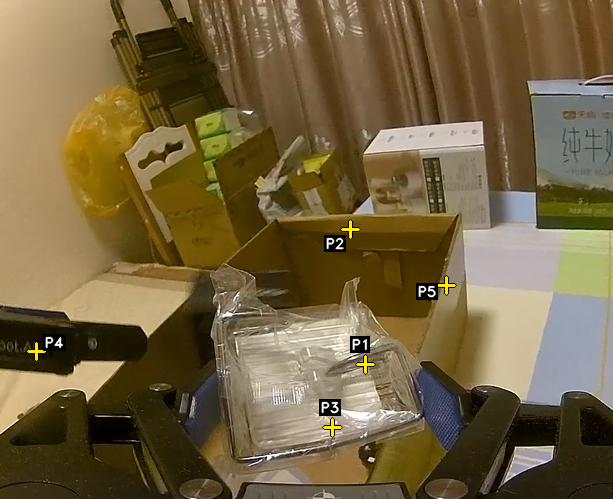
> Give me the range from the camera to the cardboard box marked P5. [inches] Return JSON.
{"value_in": 12.0}
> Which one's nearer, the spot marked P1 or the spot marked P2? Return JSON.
{"value": "spot marked P1"}
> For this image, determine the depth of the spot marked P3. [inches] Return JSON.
{"value_in": 4.6}
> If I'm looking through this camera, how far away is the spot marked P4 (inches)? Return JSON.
{"value_in": 5.2}
